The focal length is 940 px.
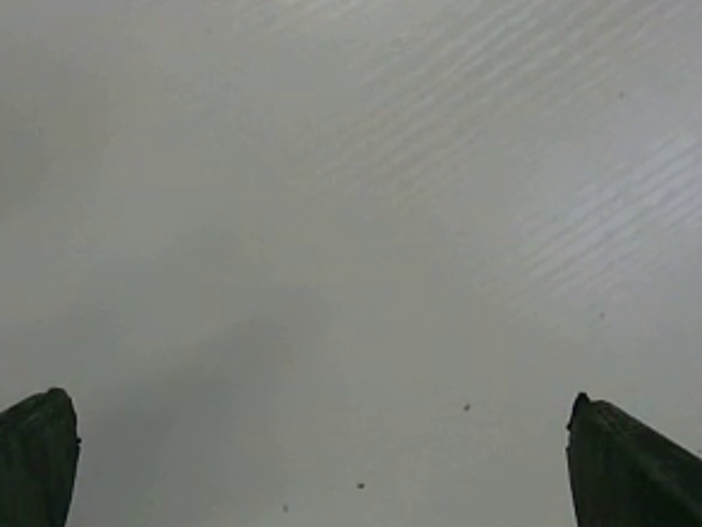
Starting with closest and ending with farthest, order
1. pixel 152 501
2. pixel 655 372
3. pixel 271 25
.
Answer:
1. pixel 271 25
2. pixel 152 501
3. pixel 655 372

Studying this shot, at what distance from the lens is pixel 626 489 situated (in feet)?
0.381

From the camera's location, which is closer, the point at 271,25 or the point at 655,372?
the point at 271,25

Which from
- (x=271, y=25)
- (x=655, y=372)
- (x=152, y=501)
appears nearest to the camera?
(x=271, y=25)

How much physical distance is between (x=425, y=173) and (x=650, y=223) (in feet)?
0.252

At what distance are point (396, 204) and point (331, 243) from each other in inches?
0.88

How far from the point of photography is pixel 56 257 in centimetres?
26.7

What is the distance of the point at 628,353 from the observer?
308 millimetres

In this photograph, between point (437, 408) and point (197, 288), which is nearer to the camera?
point (197, 288)

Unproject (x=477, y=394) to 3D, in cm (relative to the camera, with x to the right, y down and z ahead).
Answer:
(4.1, 4.2, 30.1)

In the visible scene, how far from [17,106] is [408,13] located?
0.111 m

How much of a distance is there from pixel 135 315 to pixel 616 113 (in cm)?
15.7

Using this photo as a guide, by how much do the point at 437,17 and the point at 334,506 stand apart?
0.508 ft

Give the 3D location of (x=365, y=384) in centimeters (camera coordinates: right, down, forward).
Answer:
(0.5, 3.8, 29.3)

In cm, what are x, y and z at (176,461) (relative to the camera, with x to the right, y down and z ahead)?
(-5.4, 6.1, 28.8)

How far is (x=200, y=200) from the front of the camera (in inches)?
10.66

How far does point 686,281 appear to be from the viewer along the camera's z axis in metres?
0.306

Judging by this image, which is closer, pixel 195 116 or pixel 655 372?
pixel 195 116

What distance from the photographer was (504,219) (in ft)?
0.949

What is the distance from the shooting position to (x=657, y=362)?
0.311 metres

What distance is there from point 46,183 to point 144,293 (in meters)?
0.041

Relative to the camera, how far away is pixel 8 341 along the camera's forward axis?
0.270 metres

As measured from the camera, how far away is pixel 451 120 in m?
0.279
